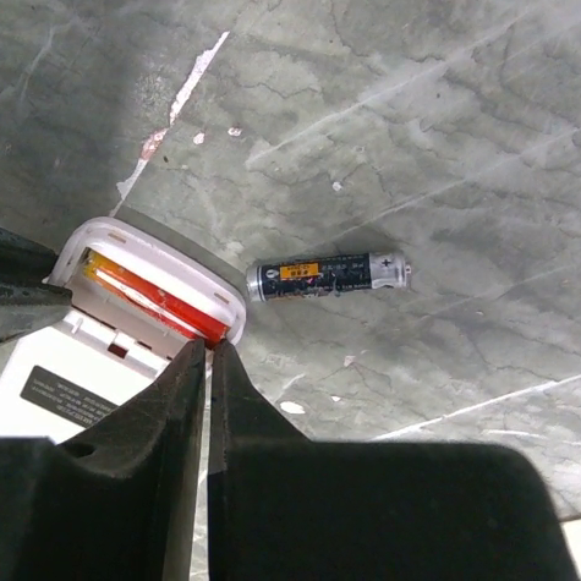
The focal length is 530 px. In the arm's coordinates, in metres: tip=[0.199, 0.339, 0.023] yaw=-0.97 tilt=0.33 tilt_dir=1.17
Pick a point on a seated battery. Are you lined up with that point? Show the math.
Seated battery: at (147, 297)
Spot straight below the gripper: (213, 333)
Offset right in the picture: about -0.019 m
Offset up in the picture: about 0.011 m
Picture right, in the arm's axes = (cos(yaw), sin(yaw)) = (cos(-0.97), sin(-0.97)) = (0.565, -0.825)
Picture up, in the arm's axes = (-sin(yaw), cos(yaw)) = (0.825, 0.565)
Move = offset right * picture right + offset up * picture up = -0.019 * (0.565, -0.825) + 0.011 * (0.825, 0.565) = (-0.002, 0.022) m
Goal = tip + move = (0.199, 0.339) + (-0.002, 0.022) = (0.197, 0.361) m
Distance to move = sqrt((-0.002)^2 + 0.022^2) = 0.022 m
Lined up (within 0.02 m)? 0.022 >= 0.02, so no
